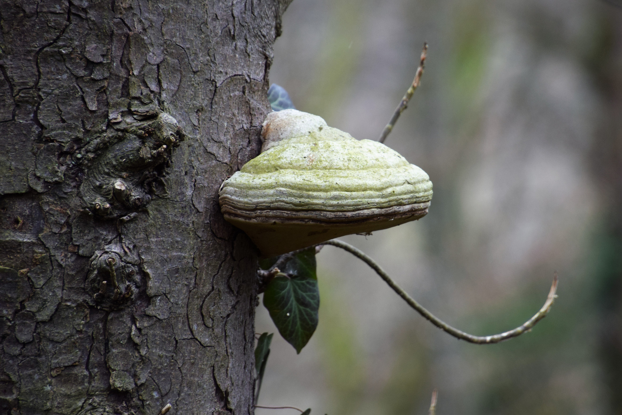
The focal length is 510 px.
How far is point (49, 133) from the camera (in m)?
0.292
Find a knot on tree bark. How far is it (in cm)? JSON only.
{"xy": [127, 166], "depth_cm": 29.5}
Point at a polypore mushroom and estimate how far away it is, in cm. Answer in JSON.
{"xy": [320, 186], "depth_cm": 29.1}
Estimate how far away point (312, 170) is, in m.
0.303
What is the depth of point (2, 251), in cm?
28.7
